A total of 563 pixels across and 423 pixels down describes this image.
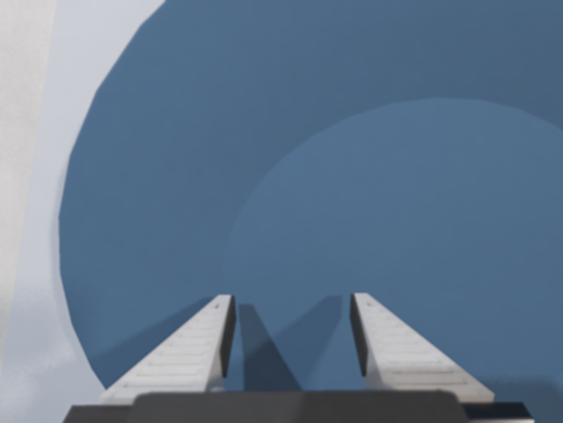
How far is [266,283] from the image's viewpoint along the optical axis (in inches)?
6.20

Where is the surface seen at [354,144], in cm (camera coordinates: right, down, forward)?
(2.4, -2.2, 13.3)

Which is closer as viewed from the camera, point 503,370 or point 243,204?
point 243,204

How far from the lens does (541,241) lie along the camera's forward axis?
0.145 m

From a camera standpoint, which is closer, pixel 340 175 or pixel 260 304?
pixel 340 175

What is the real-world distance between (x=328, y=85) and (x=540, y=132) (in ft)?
0.228

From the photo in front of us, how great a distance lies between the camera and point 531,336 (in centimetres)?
16.3

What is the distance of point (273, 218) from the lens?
146 mm

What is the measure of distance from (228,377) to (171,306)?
0.044m

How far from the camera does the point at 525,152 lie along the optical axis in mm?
132

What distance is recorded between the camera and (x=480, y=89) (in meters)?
0.123

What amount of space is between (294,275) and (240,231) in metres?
0.027

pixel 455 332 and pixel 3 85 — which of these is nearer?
pixel 3 85

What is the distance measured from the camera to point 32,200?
15.2 cm

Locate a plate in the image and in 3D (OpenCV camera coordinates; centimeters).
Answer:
(326, 189), at (1.6, -0.8, 14.0)

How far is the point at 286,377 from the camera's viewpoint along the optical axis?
178 mm

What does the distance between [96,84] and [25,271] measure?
3.38 inches

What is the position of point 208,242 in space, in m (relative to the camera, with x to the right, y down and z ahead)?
(-0.027, 0.011, 0.149)
